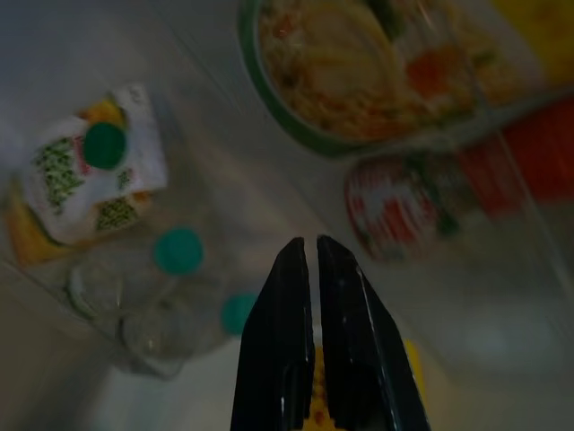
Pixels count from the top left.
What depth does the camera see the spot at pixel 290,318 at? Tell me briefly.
7 cm or so.

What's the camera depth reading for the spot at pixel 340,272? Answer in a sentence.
Its depth is about 8 cm.

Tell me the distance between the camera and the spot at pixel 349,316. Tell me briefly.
About 7 cm.

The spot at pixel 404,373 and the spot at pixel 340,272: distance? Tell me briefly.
Estimated: 3 cm.

